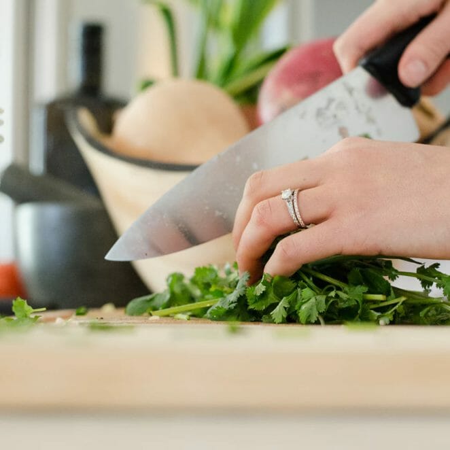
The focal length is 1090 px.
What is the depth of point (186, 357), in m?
0.43
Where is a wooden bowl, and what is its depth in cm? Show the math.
Pixel: (137, 196)
Endpoints: (69, 111), (194, 267)
Apparent size = sqrt((194 - 69)^2 + (267 - 111)^2) = 200 px
Physical size: about 14.6 cm
Distance = focal length * physical size / apparent size = 1090 * 14.6 / 200 = 79.6 cm
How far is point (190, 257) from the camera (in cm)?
75.4
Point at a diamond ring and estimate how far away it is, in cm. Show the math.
Pixel: (293, 206)
Endpoints: (287, 189), (300, 228)
Apparent size = sqrt((300 - 287)^2 + (228 - 189)^2) = 41 px
Physical size: about 2.2 cm
Distance = focal length * physical size / apparent size = 1090 * 2.2 / 41 = 58.5 cm
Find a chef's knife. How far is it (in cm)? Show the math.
Pixel: (277, 147)
Endpoints: (109, 259), (429, 20)
Apparent size = sqrt((429 - 109)^2 + (259 - 20)^2) = 399 px
Physical size: about 24.5 cm
Distance = focal length * physical size / apparent size = 1090 * 24.5 / 399 = 66.9 cm
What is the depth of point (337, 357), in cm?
43.4
